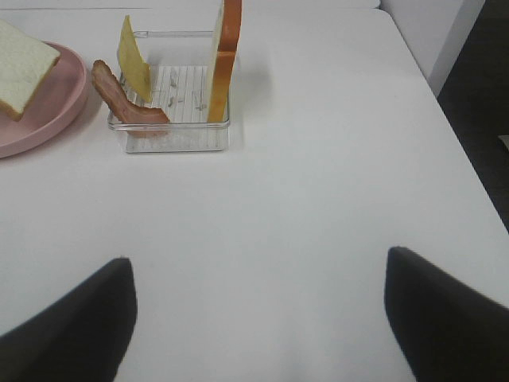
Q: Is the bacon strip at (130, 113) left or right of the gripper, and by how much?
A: Left: 132 millimetres
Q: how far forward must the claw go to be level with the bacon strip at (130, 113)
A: ~345 millimetres
